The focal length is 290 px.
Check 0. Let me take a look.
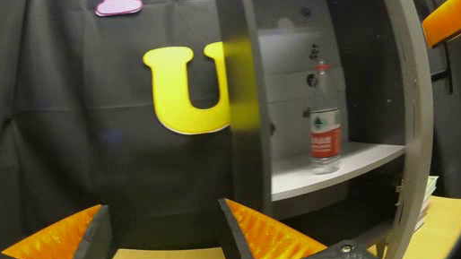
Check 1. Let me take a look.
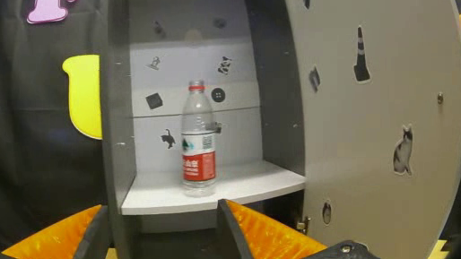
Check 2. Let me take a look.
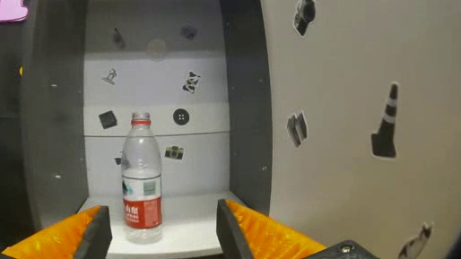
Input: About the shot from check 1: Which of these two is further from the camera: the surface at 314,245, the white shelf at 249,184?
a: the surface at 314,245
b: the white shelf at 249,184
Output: b
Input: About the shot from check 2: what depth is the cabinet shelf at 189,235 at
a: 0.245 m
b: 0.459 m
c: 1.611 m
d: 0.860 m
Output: b
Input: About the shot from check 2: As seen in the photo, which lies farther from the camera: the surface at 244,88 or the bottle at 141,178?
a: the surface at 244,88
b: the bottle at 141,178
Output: a
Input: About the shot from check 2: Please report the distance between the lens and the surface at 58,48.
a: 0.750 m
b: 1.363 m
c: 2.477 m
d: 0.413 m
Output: d
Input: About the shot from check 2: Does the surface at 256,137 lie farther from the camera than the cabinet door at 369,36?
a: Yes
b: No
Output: a
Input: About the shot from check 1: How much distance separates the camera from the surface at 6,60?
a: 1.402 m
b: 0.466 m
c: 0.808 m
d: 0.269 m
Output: c
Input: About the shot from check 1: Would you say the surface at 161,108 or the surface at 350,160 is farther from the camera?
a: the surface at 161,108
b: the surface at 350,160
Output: a
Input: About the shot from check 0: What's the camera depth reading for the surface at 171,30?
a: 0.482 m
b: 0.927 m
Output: b
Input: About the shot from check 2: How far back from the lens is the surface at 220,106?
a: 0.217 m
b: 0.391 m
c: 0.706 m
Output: c
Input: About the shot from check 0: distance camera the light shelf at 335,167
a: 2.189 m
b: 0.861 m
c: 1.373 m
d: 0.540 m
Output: d
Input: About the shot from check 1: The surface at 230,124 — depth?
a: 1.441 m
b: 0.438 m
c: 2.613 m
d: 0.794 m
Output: d
